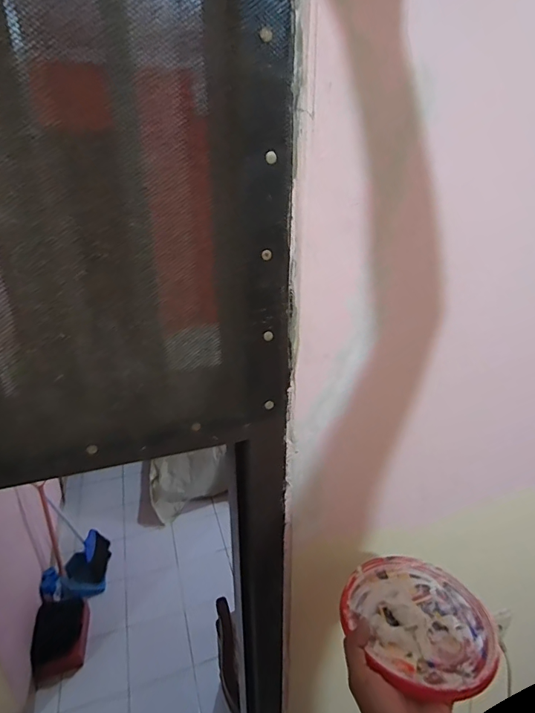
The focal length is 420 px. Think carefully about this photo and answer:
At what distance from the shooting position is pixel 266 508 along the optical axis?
51.7cm

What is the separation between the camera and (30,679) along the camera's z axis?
2007mm

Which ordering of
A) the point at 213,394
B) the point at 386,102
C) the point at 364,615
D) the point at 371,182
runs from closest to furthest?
the point at 386,102, the point at 371,182, the point at 213,394, the point at 364,615

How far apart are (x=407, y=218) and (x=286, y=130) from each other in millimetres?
148

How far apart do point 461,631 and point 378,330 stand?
33.2 cm

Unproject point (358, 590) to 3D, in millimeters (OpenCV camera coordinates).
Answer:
(107, 274, 497)

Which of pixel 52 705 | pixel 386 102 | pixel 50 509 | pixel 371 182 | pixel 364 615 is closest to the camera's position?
pixel 386 102

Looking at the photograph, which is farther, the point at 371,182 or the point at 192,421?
the point at 192,421

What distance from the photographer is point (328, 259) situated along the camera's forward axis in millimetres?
398

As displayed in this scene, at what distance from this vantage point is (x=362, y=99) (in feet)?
1.11

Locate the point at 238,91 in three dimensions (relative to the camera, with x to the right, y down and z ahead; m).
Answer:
(-0.022, -0.201, 0.314)

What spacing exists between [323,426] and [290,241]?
0.711ft

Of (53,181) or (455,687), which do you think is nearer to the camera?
(53,181)

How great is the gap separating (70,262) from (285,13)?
249 mm

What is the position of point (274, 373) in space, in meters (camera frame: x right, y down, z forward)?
(0.008, 0.018, 0.435)

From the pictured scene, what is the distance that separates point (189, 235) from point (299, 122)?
0.13 metres

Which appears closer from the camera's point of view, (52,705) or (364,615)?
(364,615)

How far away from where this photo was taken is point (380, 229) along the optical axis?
40.4 cm

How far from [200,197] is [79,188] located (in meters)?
0.09

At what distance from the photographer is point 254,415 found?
44.8 cm

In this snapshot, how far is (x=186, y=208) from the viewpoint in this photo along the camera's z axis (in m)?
0.34

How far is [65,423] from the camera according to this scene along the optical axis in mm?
390

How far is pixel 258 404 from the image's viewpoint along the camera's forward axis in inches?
17.45
